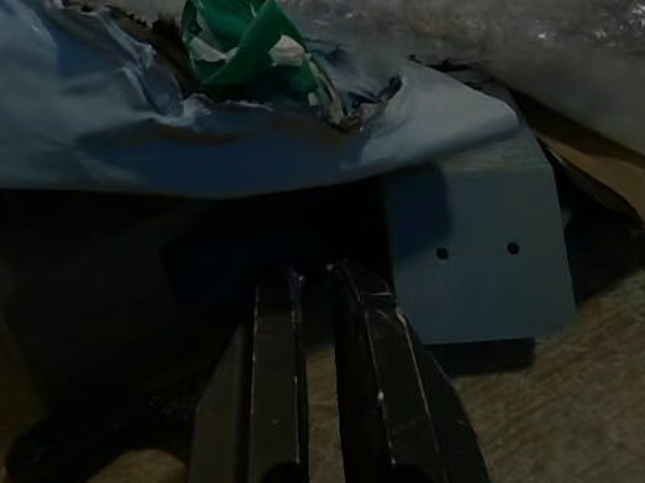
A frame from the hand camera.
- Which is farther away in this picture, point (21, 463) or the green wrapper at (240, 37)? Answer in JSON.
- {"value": "point (21, 463)"}
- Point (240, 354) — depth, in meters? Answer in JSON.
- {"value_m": 0.08}
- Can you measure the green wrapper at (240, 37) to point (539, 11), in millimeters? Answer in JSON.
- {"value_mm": 94}
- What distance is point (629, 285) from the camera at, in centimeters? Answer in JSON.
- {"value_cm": 20}
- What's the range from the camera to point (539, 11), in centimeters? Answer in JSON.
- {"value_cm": 16}
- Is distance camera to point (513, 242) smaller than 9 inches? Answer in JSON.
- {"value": true}
